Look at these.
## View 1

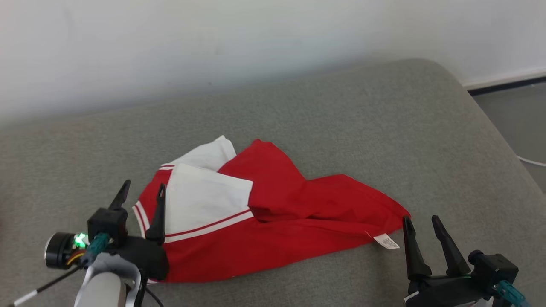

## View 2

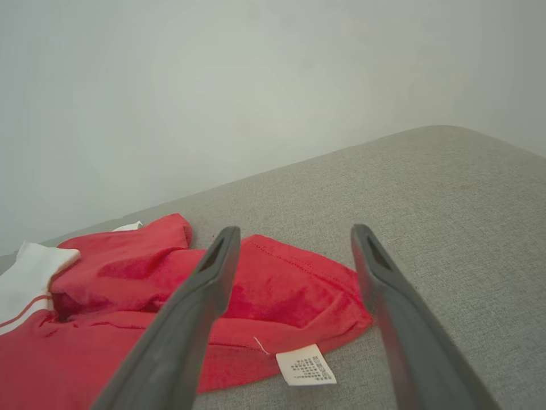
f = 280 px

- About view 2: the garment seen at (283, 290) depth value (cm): 20
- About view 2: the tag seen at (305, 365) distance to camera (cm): 16
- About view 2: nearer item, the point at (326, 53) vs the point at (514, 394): point at (514, 394)
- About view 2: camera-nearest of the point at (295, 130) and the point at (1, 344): point at (1, 344)
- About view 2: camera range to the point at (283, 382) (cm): 17
